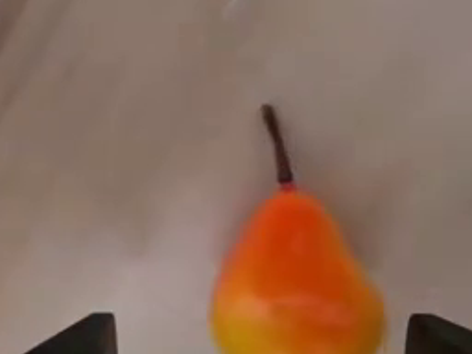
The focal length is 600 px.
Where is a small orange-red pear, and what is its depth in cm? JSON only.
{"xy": [299, 321], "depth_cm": 9.5}
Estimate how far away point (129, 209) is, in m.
0.117
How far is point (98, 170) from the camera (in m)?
0.114
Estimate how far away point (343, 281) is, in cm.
9.8
